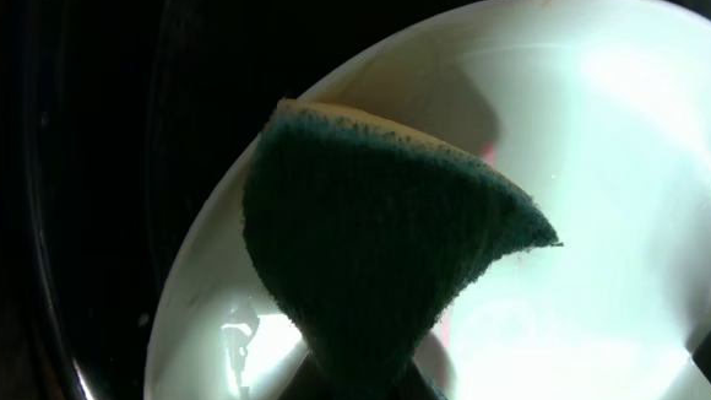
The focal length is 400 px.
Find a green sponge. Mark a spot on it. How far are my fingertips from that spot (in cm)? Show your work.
Where the fingertips would meet: pixel (355, 356), depth ~ 9.5 cm
Green sponge: pixel (384, 216), depth ~ 7.0 cm
Ahead = object depth - fingertip depth = 7.0 - 9.5 = -2.5 cm
Right of the fingertips ~ 0.5 cm
Down from the fingertips ~ -3.4 cm
Total distance = sqrt(ahead**2 + right**2 + down**2) = sqrt((-2.5)**2 + 0.5**2 + (-3.4)**2) = 4.2 cm
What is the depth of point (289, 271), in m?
0.072
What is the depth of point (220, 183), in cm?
9.1
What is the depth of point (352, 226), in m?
0.070
